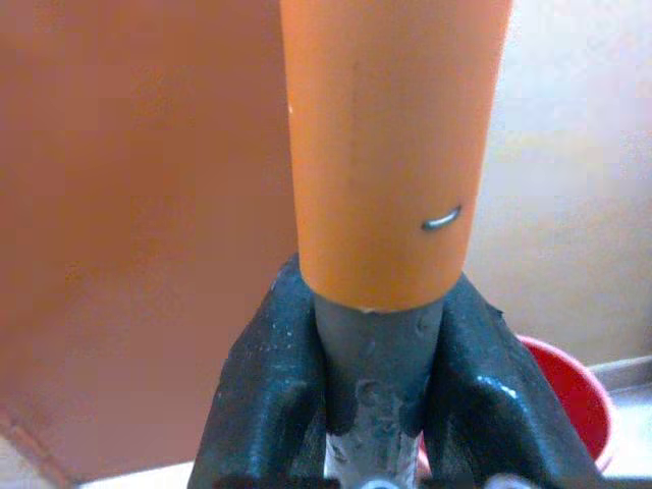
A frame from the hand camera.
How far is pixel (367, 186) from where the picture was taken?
Approximately 2.4 inches.

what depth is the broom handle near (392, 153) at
Approximately 2.3 inches.

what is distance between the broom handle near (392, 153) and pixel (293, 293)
Approximately 1.1 inches.

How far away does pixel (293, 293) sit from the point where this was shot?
Approximately 2.8 inches.

